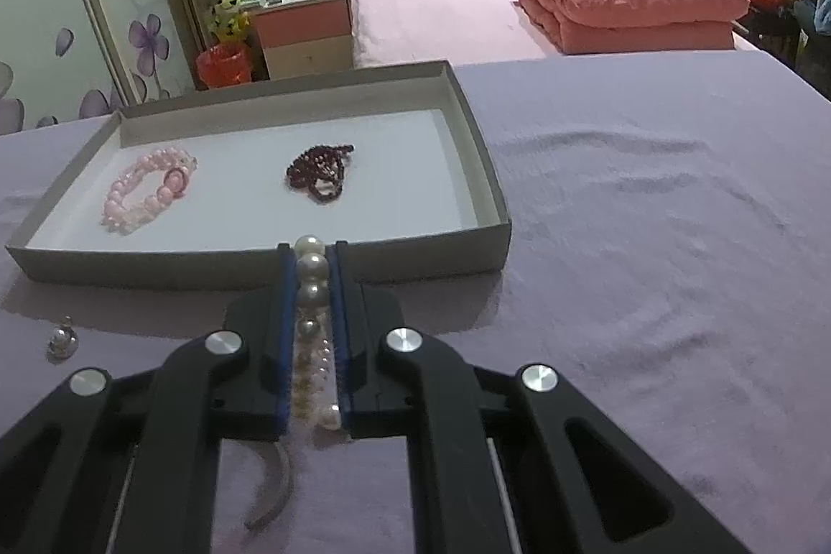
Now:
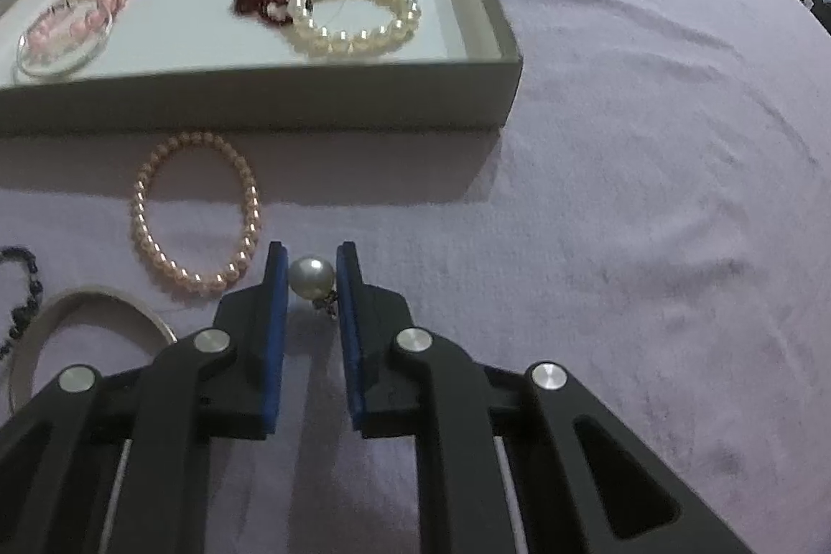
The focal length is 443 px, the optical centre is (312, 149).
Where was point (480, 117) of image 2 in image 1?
[484, 265]
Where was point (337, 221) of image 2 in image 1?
hidden
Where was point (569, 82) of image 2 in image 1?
[555, 220]
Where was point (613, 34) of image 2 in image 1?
[595, 166]
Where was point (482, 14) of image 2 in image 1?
[483, 177]
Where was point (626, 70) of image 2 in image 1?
[604, 197]
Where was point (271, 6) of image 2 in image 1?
[319, 181]
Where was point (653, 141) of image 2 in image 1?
[625, 254]
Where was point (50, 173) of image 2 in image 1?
[150, 321]
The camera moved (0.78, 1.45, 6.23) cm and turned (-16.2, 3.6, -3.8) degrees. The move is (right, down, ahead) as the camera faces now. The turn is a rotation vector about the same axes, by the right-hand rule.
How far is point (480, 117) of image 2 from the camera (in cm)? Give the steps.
In image 1: (484, 265)
Lens distortion: too large to triangulate
Estimated depth ≈ 15.7 cm
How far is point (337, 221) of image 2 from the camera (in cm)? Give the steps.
In image 1: hidden, so can't triangulate
Estimated depth ≈ 14.6 cm
